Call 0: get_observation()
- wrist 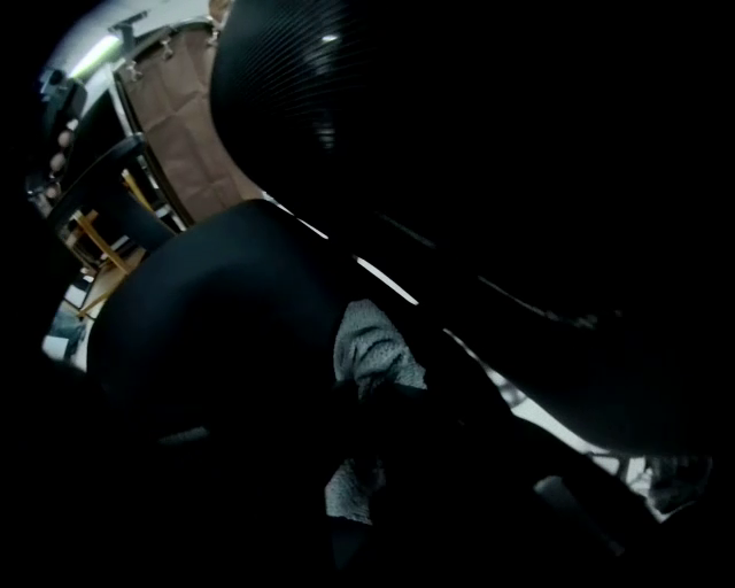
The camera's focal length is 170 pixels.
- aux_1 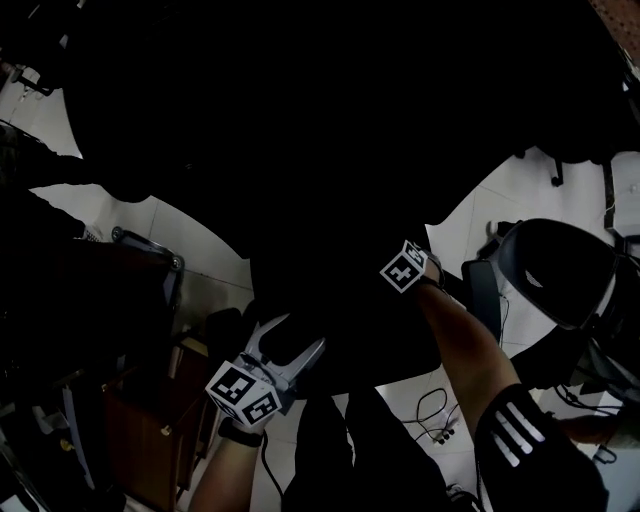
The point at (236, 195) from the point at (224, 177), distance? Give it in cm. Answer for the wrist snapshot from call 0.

About 8.5 cm.

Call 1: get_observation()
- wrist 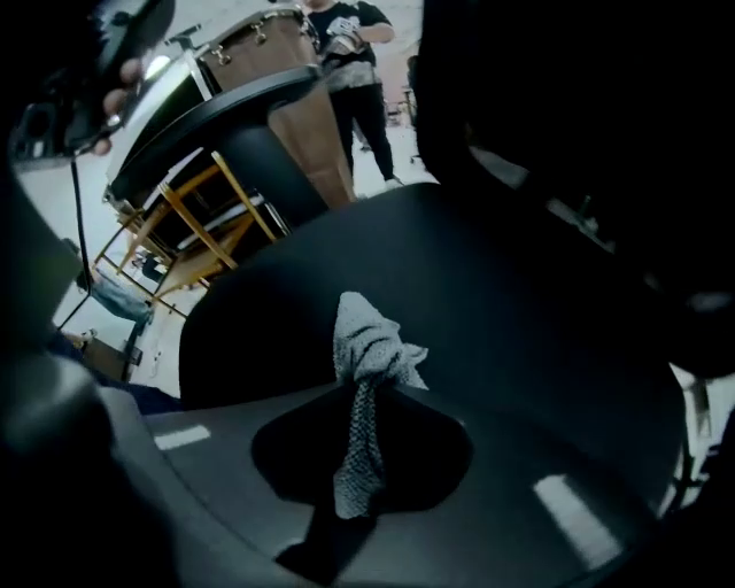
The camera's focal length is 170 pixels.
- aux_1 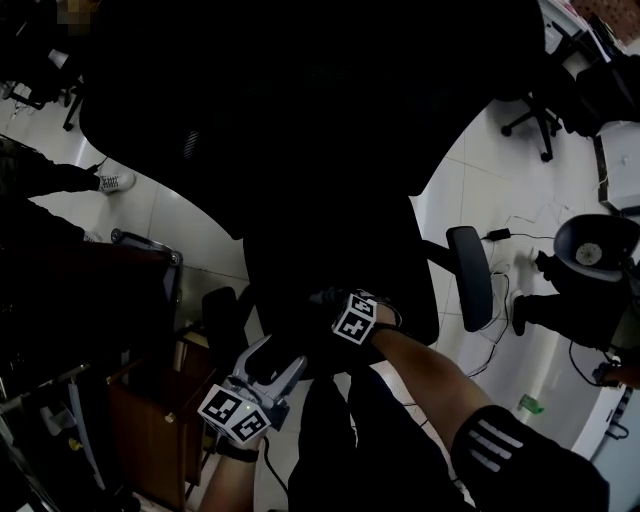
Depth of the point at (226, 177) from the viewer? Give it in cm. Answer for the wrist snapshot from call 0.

About 46.2 cm.

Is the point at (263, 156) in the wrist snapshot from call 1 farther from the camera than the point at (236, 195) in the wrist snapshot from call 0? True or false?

False.

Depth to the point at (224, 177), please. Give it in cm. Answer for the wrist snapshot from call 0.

About 45.8 cm.

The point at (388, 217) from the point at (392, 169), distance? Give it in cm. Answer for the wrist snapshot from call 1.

About 127.7 cm.

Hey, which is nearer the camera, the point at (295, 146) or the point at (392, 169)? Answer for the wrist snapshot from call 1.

The point at (295, 146).

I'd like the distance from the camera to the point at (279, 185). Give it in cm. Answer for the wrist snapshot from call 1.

About 18.2 cm.

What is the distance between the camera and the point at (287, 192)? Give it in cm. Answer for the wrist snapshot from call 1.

About 19.2 cm.

